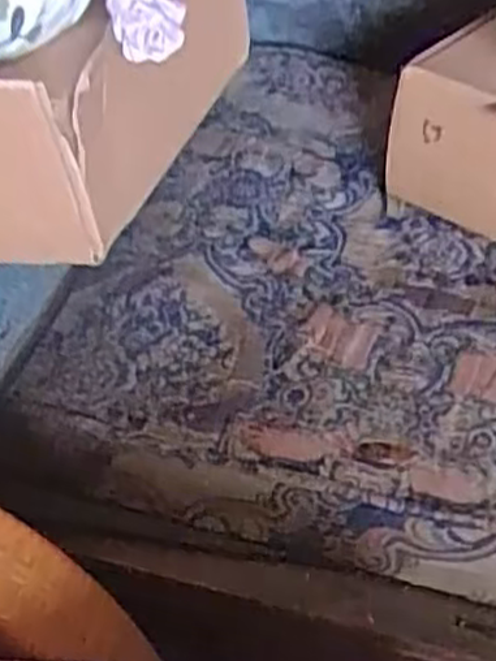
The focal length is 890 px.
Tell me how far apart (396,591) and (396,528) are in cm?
4.2

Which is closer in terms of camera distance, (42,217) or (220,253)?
(42,217)

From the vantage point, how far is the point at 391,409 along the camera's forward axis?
0.584m

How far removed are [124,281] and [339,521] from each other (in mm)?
256

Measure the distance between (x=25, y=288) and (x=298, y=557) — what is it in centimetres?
23.8

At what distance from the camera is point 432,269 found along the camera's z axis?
692mm

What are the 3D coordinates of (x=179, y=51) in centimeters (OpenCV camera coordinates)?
(-3.4, -12.9, 45.4)

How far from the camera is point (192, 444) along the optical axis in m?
0.574

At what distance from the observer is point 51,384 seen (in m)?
0.597

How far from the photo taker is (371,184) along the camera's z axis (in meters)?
0.780

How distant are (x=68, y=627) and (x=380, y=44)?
2.457ft

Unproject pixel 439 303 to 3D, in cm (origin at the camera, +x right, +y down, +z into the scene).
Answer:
(13.5, -1.6, 65.9)

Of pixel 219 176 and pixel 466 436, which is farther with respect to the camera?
pixel 219 176

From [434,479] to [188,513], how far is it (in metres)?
0.157

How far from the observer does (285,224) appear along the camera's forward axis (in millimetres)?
732

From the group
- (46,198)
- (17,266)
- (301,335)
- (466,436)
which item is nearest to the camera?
(46,198)

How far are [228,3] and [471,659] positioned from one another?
442mm

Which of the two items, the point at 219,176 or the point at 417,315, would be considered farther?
the point at 219,176

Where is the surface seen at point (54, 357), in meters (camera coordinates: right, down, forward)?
(-0.134, 0.019, 0.614)

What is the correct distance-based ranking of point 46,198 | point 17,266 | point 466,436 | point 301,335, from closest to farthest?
1. point 46,198
2. point 17,266
3. point 466,436
4. point 301,335

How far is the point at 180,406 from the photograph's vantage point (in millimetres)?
595

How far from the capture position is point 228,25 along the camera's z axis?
0.631 metres

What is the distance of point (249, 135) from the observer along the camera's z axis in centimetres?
80.6
